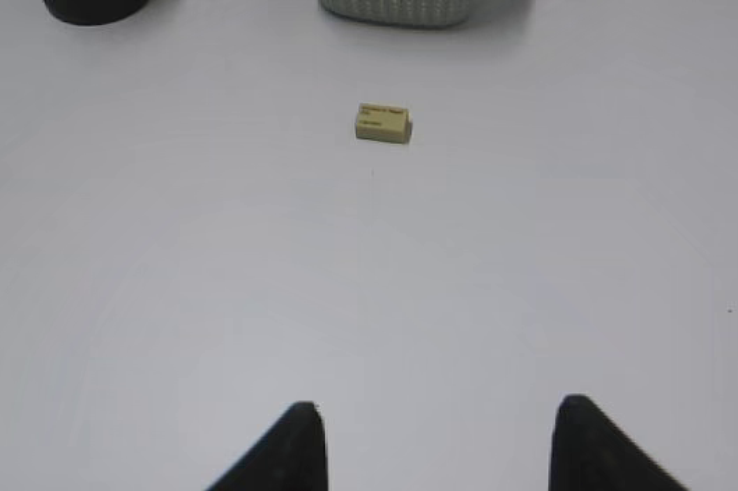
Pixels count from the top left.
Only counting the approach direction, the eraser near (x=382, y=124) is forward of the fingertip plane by 14 in.
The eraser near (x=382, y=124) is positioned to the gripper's left.
